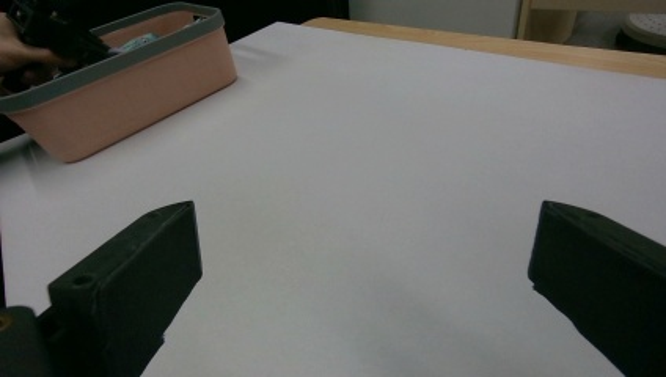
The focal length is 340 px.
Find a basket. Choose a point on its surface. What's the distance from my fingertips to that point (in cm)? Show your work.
Where the fingertips would meet: at (359, 214), depth ≈ 11.2 cm
Basket: at (117, 87), depth ≈ 37.4 cm
Forward = object depth − fingertip depth = 37.4 − 11.2 = 26.2 cm
Right of the fingertips ≈ -24.6 cm
Down from the fingertips ≈ -12.2 cm
Straight-line distance = √(forward² + right² + down²) = √(26.2² + (-24.6)² + (-12.2)²) = 38.0 cm
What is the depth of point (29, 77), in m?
0.391
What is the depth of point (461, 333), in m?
0.171
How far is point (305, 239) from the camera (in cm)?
23.8
